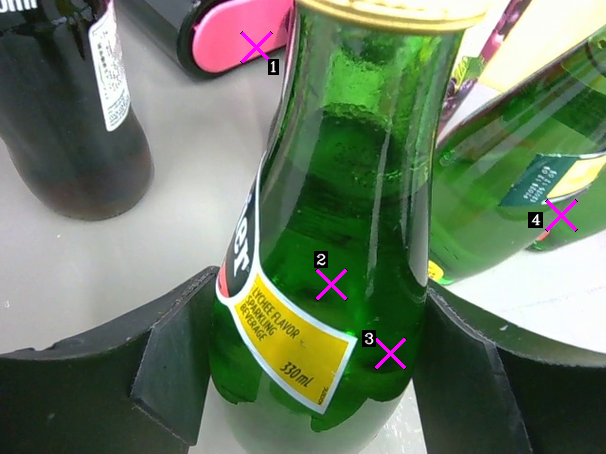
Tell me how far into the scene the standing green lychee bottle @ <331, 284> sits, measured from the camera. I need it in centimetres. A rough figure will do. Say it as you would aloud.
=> eight centimetres
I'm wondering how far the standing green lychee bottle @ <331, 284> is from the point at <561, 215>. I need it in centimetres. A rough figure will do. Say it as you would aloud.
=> thirteen centimetres
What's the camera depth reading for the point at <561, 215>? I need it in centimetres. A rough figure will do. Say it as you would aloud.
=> sixteen centimetres
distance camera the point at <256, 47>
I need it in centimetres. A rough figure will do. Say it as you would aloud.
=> twenty-eight centimetres
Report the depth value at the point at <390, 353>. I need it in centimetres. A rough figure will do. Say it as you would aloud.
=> nine centimetres
